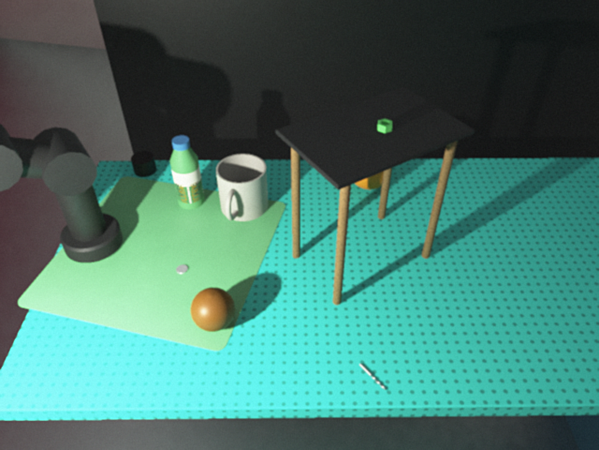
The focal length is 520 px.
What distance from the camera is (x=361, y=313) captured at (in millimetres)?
821

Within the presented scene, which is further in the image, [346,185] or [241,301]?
[241,301]

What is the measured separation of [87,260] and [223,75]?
577 mm

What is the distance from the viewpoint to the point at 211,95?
4.199 feet

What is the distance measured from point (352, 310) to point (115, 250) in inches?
16.80

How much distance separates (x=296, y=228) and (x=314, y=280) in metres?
0.094

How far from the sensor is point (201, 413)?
712 millimetres

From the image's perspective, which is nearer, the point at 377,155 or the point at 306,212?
the point at 377,155

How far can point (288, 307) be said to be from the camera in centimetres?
83.1

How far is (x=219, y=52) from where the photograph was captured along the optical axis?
120.6cm

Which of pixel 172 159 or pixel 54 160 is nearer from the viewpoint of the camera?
pixel 54 160

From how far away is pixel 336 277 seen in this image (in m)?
0.790

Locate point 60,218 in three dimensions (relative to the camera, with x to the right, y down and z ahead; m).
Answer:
(-1.022, -0.026, 2.220)

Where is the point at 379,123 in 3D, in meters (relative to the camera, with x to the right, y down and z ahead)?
(0.113, -0.143, 0.734)

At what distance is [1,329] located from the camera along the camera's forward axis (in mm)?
1797

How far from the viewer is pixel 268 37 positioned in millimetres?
1183

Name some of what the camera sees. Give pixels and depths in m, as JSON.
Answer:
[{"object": "cylinder", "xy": [143, 164], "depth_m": 1.062}, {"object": "bottle", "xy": [186, 174], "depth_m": 0.950}, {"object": "mug", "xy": [244, 194], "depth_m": 0.937}, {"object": "ball", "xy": [212, 309], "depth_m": 0.751}]

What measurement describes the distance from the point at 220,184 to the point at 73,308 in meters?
0.321
